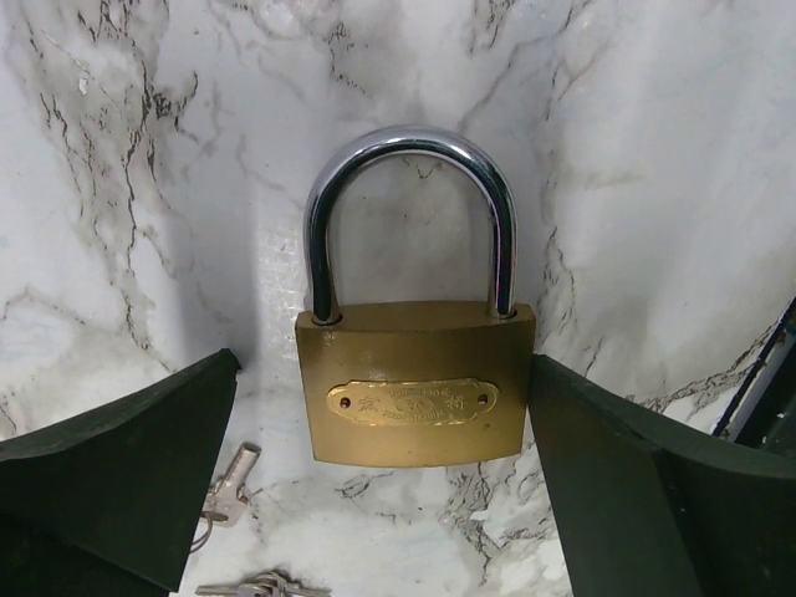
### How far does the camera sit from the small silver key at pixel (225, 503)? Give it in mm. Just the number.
180

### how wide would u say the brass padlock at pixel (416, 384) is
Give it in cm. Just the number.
5.6

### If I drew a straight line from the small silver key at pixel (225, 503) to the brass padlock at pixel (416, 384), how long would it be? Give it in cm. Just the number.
9.6

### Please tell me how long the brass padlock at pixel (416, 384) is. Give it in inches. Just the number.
3.9

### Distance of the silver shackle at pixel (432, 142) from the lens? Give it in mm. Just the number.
121

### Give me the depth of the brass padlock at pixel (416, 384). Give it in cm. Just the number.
13.8

